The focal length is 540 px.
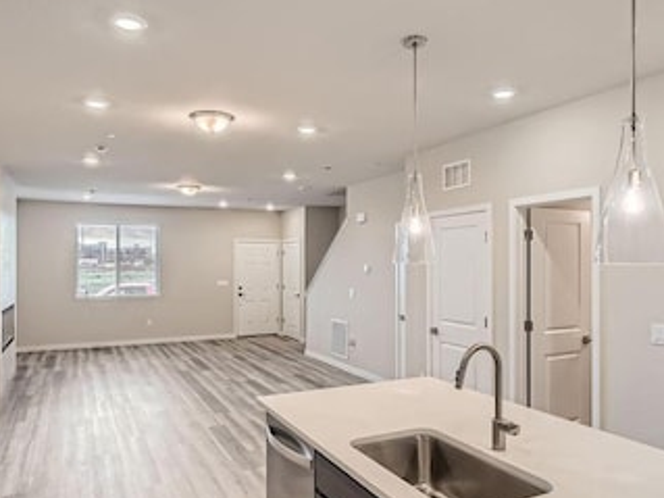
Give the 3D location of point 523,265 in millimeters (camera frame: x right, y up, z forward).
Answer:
(1552, -152, 4302)

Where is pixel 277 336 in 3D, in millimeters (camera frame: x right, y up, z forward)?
(-1123, -1899, 11328)

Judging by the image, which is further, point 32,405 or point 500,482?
point 32,405

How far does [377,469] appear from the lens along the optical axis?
1.68 meters

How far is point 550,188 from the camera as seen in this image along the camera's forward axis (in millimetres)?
3999

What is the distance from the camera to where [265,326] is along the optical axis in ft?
37.3

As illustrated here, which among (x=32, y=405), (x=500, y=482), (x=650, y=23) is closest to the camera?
(x=500, y=482)

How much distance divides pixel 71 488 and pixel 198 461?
0.89 meters

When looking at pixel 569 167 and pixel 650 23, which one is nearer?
pixel 650 23

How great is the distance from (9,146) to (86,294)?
5.24 m

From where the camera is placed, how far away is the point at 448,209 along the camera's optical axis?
510cm

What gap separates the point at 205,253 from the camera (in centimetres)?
1095

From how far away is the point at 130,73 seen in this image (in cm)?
334

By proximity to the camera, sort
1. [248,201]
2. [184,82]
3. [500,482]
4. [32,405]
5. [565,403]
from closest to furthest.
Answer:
1. [500,482]
2. [184,82]
3. [565,403]
4. [32,405]
5. [248,201]

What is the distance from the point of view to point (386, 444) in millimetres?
2030

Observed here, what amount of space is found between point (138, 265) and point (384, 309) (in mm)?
5750

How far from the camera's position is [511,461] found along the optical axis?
5.63ft

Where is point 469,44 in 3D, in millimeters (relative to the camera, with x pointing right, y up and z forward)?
(724, 1048, 2899)

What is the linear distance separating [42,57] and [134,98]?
0.77 meters

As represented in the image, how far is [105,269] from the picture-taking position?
10.2 m

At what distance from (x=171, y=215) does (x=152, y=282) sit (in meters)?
1.35

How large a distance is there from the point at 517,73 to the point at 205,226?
8508mm

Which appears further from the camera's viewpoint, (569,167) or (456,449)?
(569,167)
